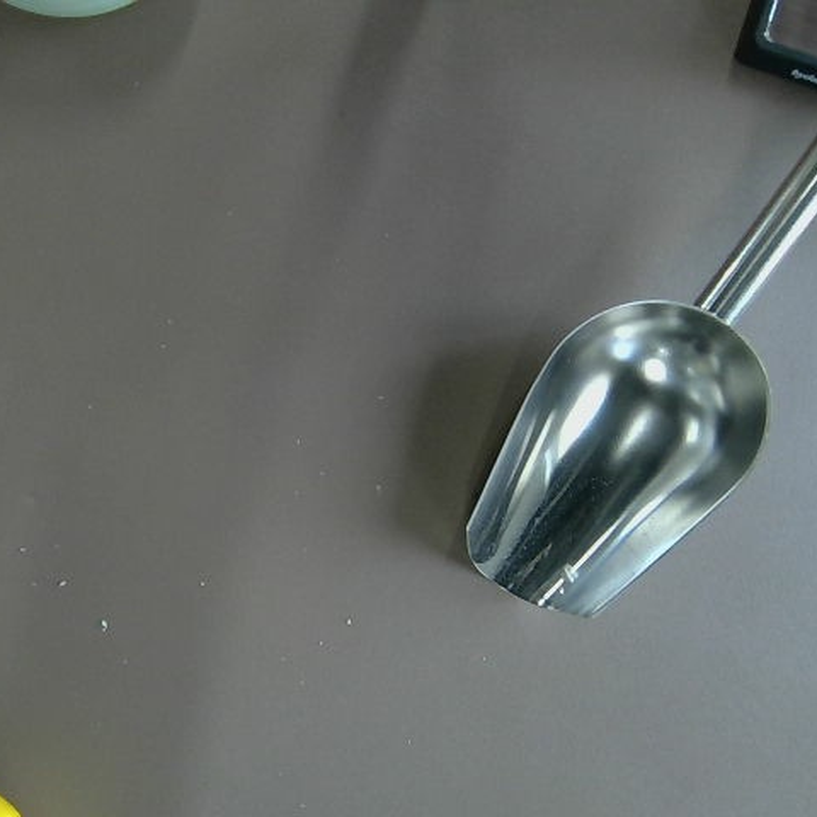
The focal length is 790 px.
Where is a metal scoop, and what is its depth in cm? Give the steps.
Pixel: (637, 433)
Edges: (621, 305), (759, 444)
Span in pixels = √((759 − 621)² + (444 − 305)²) = 196 px
Physical span ≈ 8.2 cm
Depth = focal length × physical span ÷ span in pixels = 790 × 8.2 ÷ 196 = 33.1 cm
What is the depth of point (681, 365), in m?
0.343
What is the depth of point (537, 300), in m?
0.374
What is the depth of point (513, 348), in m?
0.372
